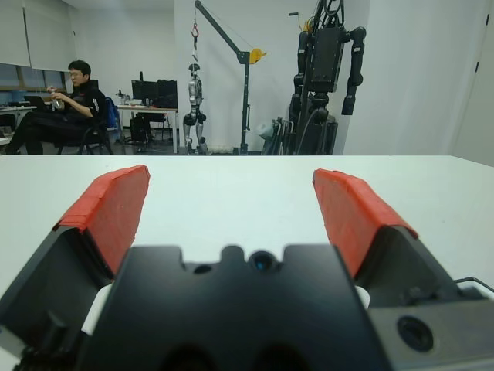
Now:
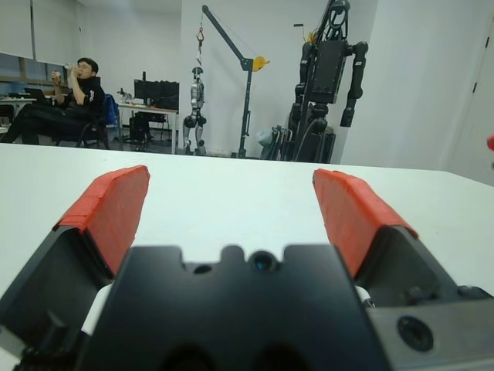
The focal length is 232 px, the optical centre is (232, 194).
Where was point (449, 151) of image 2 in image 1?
[454, 133]
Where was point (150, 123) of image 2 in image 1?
[150, 123]
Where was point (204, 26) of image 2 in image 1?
[198, 22]
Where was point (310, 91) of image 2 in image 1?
[309, 81]
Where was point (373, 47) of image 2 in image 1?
[372, 32]
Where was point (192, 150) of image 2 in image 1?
[194, 148]
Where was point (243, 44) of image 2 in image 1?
[238, 37]
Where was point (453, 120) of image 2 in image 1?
[457, 101]
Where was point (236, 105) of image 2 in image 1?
[235, 99]
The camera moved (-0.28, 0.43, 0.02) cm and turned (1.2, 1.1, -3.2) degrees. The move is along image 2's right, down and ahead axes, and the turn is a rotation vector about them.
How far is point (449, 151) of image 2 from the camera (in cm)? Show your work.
Same point in image 1: (454, 133)
Lens distortion: too large to triangulate
Estimated depth ≈ 264.5 cm
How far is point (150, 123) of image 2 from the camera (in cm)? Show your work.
Same point in image 1: (150, 123)
Lens distortion: small
Corrected for the turn = (150, 123) rotated by (-1.2, -1.1, 3.2) degrees = (149, 123)
Shift in x = 149 - 150 = -1 px, too small to triangulate
Estimated depth ≈ 345.9 cm
